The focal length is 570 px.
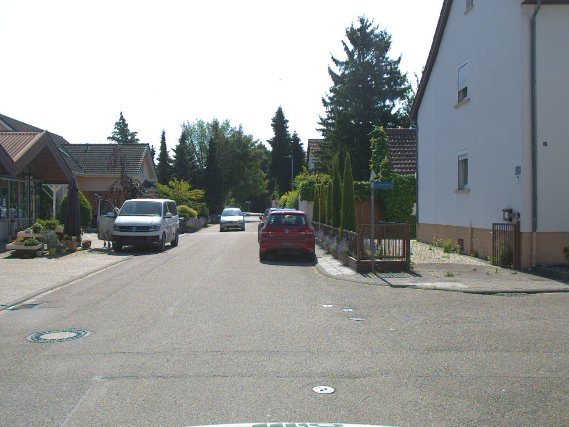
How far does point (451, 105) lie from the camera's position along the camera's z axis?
1974 centimetres

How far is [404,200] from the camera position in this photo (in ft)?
93.9

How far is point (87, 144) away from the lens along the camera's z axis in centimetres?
4699

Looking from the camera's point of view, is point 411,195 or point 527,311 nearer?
point 527,311

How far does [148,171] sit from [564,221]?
40.7m

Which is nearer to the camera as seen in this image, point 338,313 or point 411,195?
point 338,313

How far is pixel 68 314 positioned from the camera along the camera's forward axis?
355 inches

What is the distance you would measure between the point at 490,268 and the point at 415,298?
17.3 feet

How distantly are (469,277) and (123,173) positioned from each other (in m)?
28.4

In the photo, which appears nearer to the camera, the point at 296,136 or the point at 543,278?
the point at 543,278

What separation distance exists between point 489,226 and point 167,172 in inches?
1833

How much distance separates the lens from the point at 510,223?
14.9m

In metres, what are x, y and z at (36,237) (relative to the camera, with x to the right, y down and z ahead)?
(-8.74, 0.80, 19.97)

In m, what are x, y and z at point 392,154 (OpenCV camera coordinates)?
(5.63, -2.95, 30.21)

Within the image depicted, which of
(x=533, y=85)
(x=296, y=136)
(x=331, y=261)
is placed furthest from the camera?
(x=296, y=136)

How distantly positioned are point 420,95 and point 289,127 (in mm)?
46978

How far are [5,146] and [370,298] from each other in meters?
18.6

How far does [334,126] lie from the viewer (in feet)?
183

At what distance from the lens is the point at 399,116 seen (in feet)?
174

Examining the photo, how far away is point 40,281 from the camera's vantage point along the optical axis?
13.1 metres

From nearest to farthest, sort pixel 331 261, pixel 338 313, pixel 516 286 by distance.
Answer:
1. pixel 338 313
2. pixel 516 286
3. pixel 331 261

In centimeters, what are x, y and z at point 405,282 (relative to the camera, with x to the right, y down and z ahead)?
(263, 142, 1252)

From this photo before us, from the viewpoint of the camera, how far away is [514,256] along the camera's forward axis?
14956 mm
